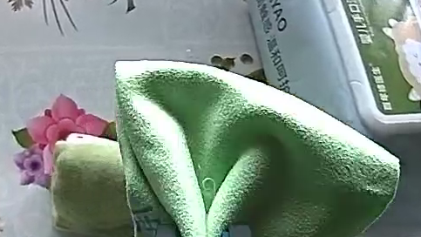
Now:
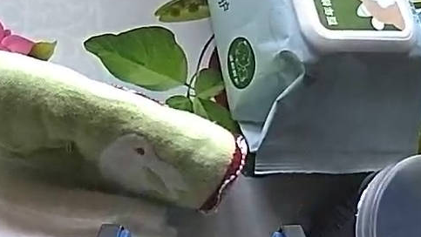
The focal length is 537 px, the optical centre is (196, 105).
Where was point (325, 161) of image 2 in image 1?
[378, 232]
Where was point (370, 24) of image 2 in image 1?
[420, 107]
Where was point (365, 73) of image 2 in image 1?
[416, 152]
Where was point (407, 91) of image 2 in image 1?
out of view
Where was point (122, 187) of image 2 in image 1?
out of view
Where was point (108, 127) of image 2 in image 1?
hidden
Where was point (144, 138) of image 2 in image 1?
hidden
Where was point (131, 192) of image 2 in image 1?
out of view
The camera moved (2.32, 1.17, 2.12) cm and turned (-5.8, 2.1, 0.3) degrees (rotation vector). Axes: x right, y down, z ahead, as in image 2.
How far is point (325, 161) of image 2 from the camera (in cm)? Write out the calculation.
Match in image 1: (378, 232)
Lens distortion: too large to triangulate
Depth by eye ≈ 24.7 cm
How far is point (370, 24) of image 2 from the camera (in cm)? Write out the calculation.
Match in image 1: (420, 107)
Lens distortion: too large to triangulate
Depth by eye ≈ 23.2 cm
